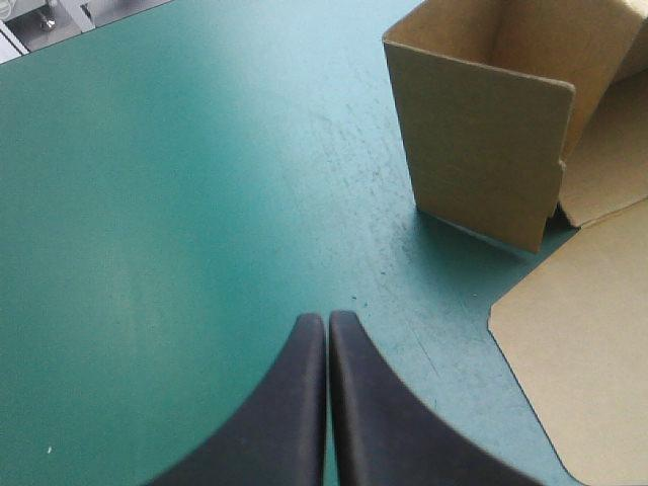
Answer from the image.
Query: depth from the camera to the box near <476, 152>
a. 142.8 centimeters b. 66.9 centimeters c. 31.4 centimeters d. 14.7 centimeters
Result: c.
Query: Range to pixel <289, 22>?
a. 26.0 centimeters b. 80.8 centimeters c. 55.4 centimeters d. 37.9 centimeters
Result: c.
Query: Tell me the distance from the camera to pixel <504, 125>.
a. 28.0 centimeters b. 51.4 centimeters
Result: a.
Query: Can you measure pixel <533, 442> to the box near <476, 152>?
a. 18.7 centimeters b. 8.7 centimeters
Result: a.
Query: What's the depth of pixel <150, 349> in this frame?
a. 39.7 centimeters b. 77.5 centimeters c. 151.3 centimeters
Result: a.
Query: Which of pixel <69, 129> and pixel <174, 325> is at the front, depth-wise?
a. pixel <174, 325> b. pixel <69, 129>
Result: a.
